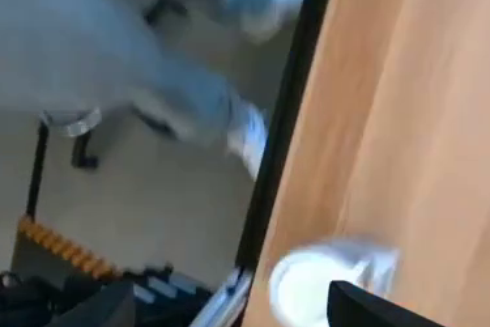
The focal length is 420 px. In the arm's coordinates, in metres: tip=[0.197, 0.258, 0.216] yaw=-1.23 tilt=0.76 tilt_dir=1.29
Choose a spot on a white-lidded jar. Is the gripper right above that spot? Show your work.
White-lidded jar: pixel (316, 287)
Where the gripper would land: (412, 267)
Error right in the picture ≈ -0.023 m
Error up in the picture ≈ -0.007 m
Picture right, in the arm's axes = (cos(yaw), sin(yaw)) = (cos(-1.23), sin(-1.23)) = (0.334, -0.942)
Picture up, in the arm's axes = (-sin(yaw), cos(yaw)) = (0.942, 0.334)
Move = error right × picture right + error up × picture up = -0.023 × (0.334, -0.942) + (-0.007) × (0.942, 0.334) = (-0.014, 0.019) m
New position = tip + move = (0.197, 0.258) + (-0.014, 0.019) = (0.183, 0.277) m
Distance to move = √((-0.014)² + 0.019²) = 0.024 m
Lined up (within 0.02 m)? 0.024 ≥ 0.02, so no
